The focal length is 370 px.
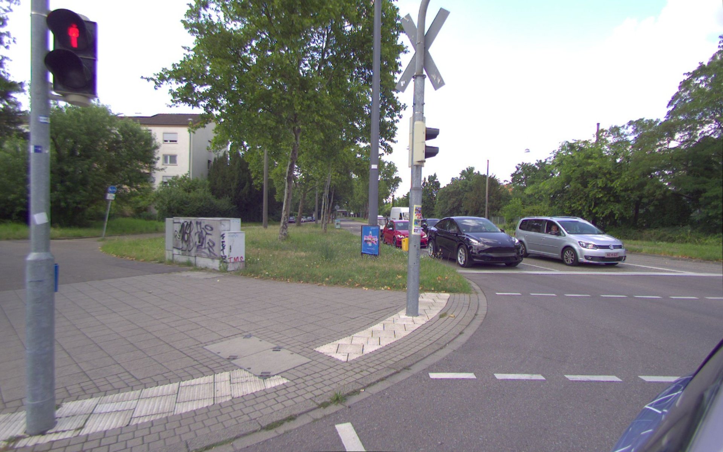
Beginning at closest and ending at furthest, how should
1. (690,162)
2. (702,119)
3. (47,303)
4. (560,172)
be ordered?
(47,303)
(702,119)
(690,162)
(560,172)

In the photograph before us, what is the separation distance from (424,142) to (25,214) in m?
33.9

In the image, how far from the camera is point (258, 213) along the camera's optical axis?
202 feet

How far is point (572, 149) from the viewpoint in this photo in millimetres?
36719

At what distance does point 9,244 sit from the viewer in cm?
1612

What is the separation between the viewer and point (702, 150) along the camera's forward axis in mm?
24309

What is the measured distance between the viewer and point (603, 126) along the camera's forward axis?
3344 centimetres

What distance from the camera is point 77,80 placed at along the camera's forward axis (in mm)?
2675

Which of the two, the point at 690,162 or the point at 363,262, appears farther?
the point at 690,162

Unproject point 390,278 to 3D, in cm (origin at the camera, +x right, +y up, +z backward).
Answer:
(78, -127, -866)

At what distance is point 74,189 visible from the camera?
2398 centimetres

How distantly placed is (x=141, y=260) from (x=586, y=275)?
13.4 meters

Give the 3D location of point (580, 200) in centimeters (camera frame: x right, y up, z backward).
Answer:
(1928, 179, -3227)

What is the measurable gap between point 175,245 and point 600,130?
36386 mm

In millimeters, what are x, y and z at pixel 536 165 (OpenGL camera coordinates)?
(34835, 10391, -72542)

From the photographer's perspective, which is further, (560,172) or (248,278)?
(560,172)

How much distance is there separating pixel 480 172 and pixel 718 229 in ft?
147

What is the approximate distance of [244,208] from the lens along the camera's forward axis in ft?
172

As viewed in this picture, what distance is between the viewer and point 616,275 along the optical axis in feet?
33.0

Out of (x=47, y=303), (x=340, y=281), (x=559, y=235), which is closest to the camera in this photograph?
(x=47, y=303)

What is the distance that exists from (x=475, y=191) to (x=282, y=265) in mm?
59987

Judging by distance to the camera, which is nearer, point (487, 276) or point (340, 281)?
point (340, 281)

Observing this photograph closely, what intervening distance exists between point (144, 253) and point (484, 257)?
11519mm
